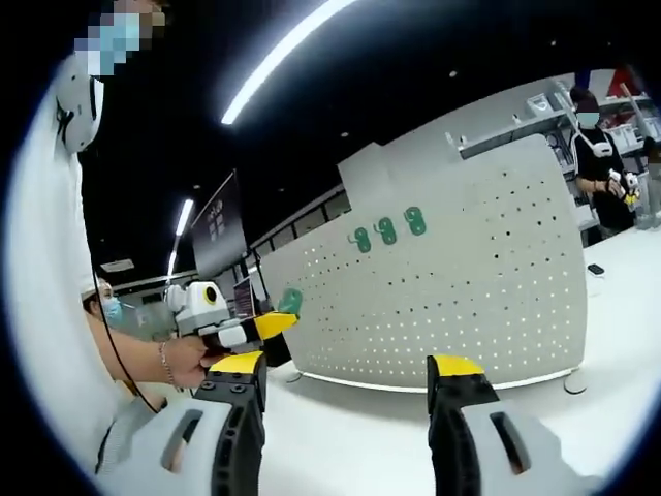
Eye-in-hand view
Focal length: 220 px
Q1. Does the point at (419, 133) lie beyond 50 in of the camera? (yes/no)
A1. Yes.

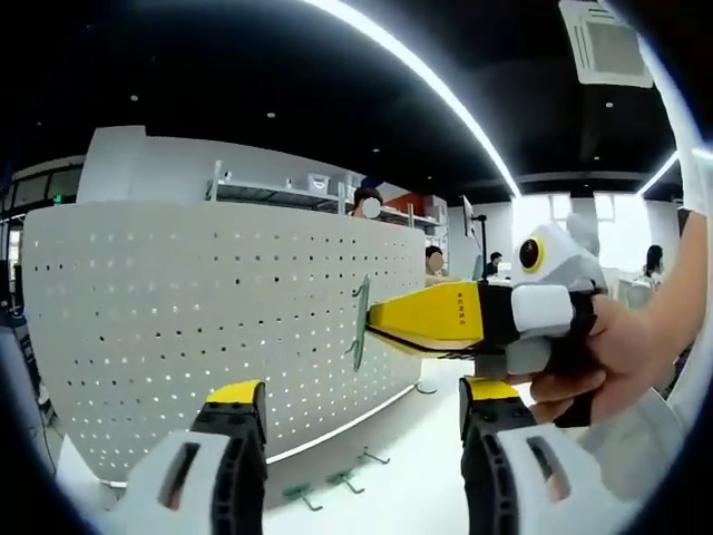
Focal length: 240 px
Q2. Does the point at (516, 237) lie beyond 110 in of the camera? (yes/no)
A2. Yes.

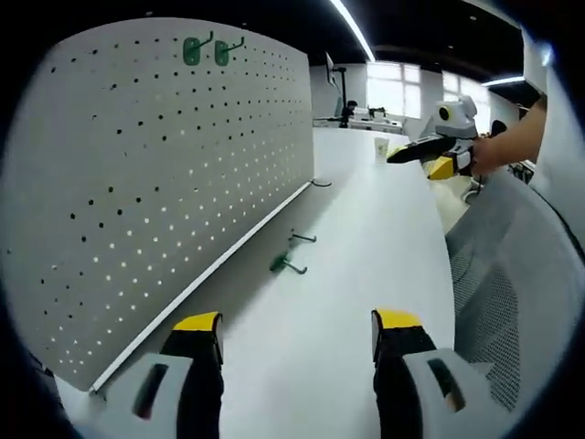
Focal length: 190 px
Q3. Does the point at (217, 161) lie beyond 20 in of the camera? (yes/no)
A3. No.

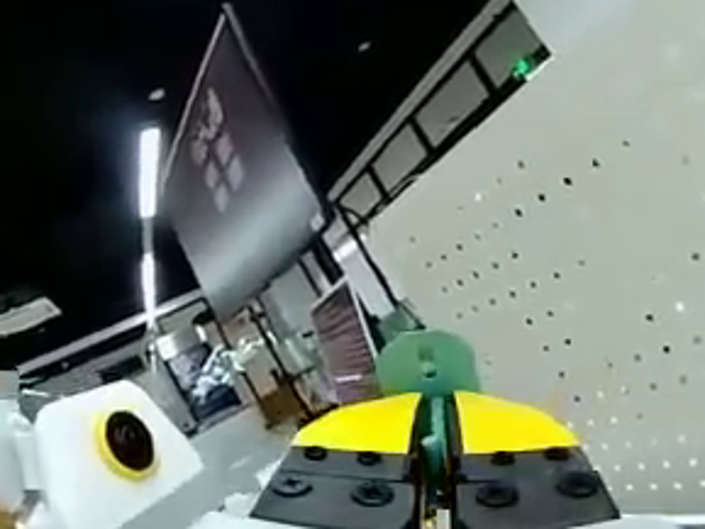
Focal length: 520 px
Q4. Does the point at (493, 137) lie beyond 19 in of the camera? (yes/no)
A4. No.

